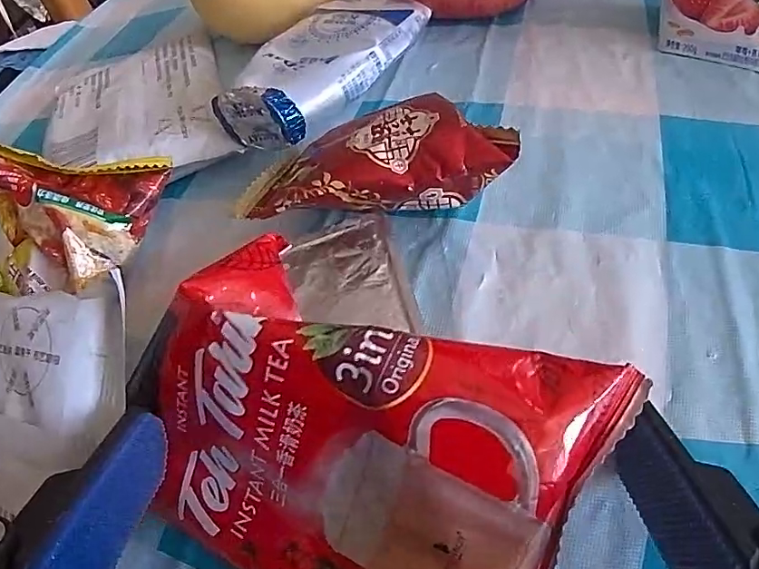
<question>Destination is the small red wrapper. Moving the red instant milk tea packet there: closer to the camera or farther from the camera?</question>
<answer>Farther</answer>
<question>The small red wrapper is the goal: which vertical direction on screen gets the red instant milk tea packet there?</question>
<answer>Up</answer>
